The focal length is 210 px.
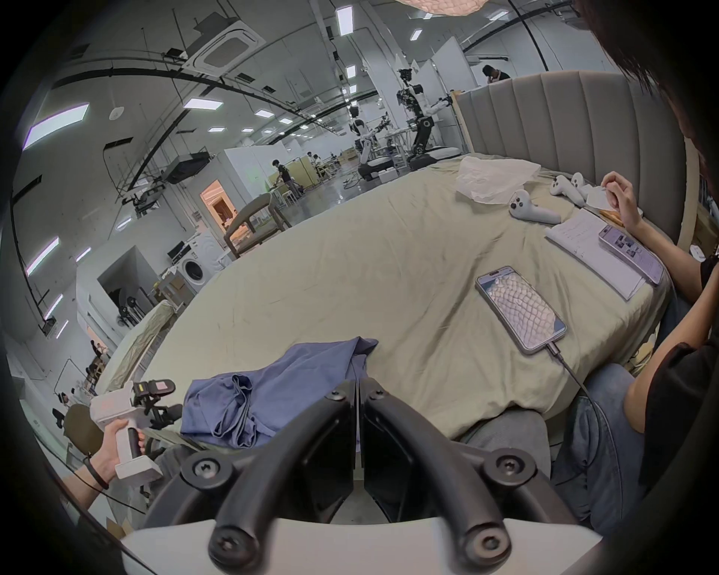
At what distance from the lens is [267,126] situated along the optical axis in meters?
5.96

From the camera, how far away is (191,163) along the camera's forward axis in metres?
4.78

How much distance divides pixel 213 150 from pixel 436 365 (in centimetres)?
910.4

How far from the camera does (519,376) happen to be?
180 mm

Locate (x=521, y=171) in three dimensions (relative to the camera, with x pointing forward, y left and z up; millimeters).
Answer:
(439, -469, 338)

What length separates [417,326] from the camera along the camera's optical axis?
30.3 cm

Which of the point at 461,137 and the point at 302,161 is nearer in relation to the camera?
the point at 461,137

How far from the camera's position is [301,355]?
0.34 m

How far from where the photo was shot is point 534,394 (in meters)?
0.16

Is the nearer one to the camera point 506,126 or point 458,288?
point 458,288

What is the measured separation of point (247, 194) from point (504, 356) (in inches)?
318.24

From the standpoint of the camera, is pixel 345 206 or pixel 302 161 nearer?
pixel 345 206

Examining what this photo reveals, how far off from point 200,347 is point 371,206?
0.83 metres

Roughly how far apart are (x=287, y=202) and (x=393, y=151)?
4.19 meters

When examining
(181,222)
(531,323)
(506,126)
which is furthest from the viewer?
(181,222)

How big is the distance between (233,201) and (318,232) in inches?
303.11

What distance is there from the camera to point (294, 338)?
399 mm

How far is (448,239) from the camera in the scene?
1.424 ft

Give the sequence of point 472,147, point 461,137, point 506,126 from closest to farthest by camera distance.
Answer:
1. point 506,126
2. point 472,147
3. point 461,137

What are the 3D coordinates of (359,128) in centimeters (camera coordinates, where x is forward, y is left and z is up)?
(328.9, 0.3, 301.5)

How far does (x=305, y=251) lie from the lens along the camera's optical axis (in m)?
0.74

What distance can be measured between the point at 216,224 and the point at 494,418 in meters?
9.07

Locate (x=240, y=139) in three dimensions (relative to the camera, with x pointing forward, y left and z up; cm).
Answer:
(596.0, 450.8, 564.0)
